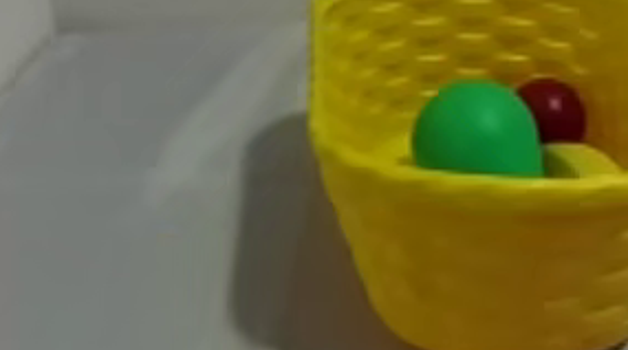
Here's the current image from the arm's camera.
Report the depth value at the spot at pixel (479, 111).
419 millimeters
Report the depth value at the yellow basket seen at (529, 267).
316 millimeters
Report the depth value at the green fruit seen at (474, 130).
414 millimeters
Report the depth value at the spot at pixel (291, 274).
433 millimeters
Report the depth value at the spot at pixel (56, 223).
498 millimeters
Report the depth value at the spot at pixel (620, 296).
334 millimeters
